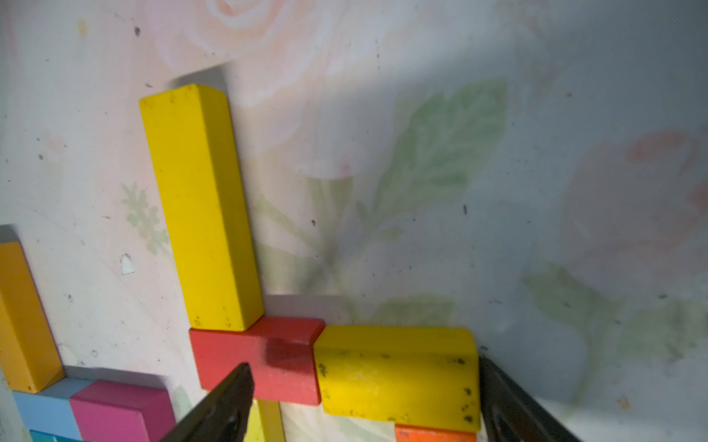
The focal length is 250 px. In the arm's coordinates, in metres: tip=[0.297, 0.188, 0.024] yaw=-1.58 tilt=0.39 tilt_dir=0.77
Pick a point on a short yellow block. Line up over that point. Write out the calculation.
Short yellow block: pixel (398, 378)
Going straight down, the gripper lands at: (356, 368)
Offset right in the picture ≈ 0.016 m
Offset up in the picture ≈ 0.001 m
Picture right, in the arm's axes = (cos(yaw), sin(yaw)) = (cos(-1.58), sin(-1.58)) = (-0.009, -1.000)
Picture up, in the arm's axes = (-sin(yaw), cos(yaw)) = (1.000, -0.009)
Move = offset right * picture right + offset up * picture up = 0.016 * (-0.009, -1.000) + 0.001 * (1.000, -0.009) = (0.001, -0.016) m
New position = tip + move = (0.297, 0.188) + (0.001, -0.016) = (0.298, 0.172) m
Length of the move = sqrt(0.001^2 + (-0.016)^2) = 0.016 m
Lined up before the move (within 0.02 m)? 0.016 < 0.02, so yes
